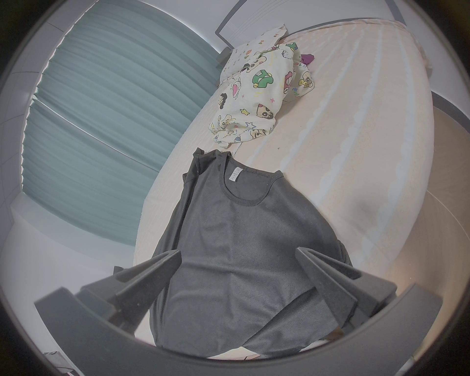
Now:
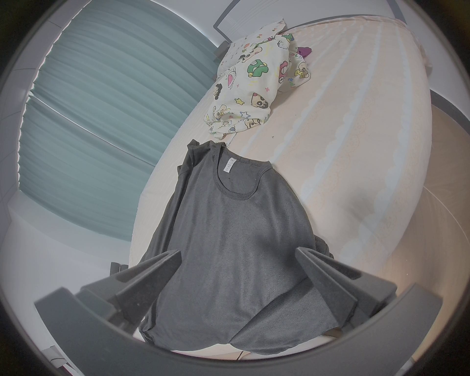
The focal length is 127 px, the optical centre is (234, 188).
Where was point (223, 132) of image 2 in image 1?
[228, 142]
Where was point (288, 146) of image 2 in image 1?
[294, 158]
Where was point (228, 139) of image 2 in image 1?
[234, 149]
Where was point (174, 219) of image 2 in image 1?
[180, 227]
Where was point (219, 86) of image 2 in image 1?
[224, 95]
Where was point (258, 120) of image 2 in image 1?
[264, 130]
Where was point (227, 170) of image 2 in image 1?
[233, 179]
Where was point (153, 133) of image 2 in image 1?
[157, 139]
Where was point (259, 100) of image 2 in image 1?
[264, 111]
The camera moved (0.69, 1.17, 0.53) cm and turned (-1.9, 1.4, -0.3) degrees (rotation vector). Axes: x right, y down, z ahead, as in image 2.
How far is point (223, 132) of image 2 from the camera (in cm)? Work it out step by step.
In image 1: (228, 142)
Lens distortion: small
Corrected for the turn = (228, 142) rotated by (1.9, -1.4, 0.3) degrees = (225, 137)
Disparity in y = 137 − 132 = 5 px, too small to triangulate
Depth ≈ 32.1 cm
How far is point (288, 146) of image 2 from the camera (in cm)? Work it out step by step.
In image 1: (294, 158)
Lens distortion: small
Corrected for the turn = (294, 158) rotated by (1.9, -1.4, 0.3) degrees = (291, 154)
Disparity in y = 154 − 146 = 8 px, too small to triangulate
Depth ≈ 18.1 cm
